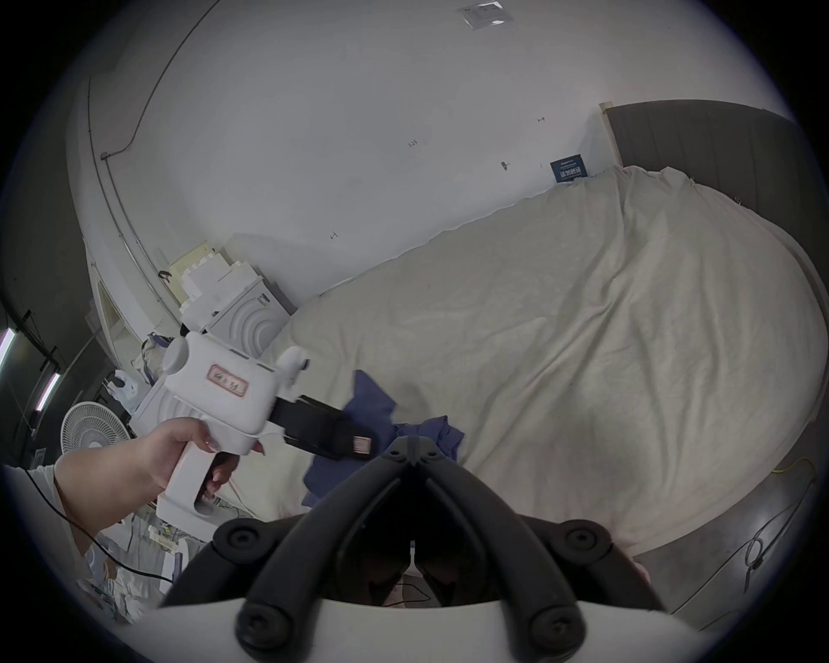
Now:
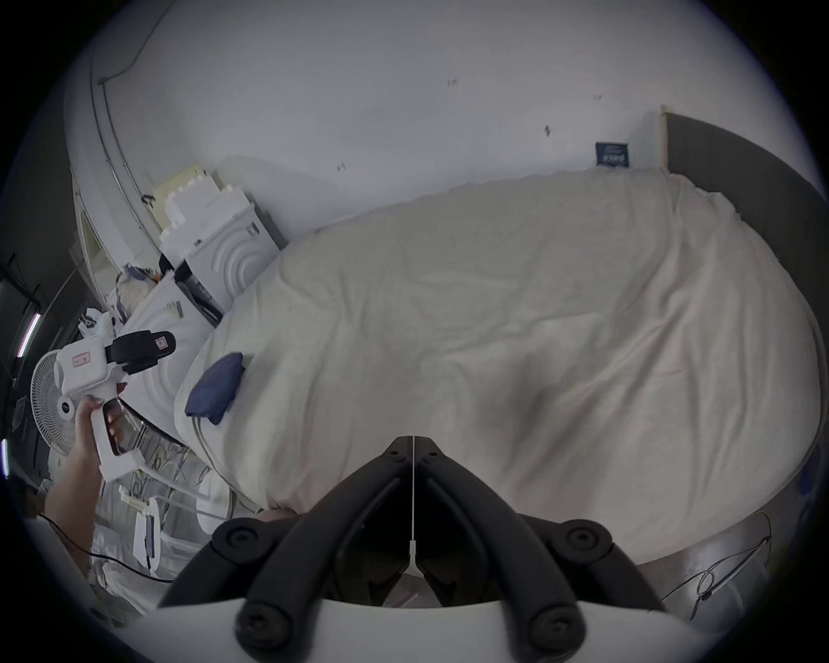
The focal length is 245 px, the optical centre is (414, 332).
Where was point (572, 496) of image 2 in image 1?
[525, 474]
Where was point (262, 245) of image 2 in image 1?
[274, 312]
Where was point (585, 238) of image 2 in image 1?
[536, 256]
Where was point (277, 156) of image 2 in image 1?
[276, 231]
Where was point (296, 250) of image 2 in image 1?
[304, 314]
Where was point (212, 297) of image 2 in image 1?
hidden
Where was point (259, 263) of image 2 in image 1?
[272, 329]
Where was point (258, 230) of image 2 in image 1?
[269, 300]
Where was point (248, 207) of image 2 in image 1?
[256, 279]
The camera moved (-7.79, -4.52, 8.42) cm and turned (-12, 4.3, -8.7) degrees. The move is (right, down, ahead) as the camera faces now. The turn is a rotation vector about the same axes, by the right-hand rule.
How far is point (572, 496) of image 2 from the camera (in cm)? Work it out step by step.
In image 1: (525, 474)
Lens distortion: too large to triangulate
Depth ≈ 18.0 cm
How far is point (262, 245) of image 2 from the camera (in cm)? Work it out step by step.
In image 1: (274, 312)
Lens distortion: too large to triangulate
Depth ≈ 121.9 cm
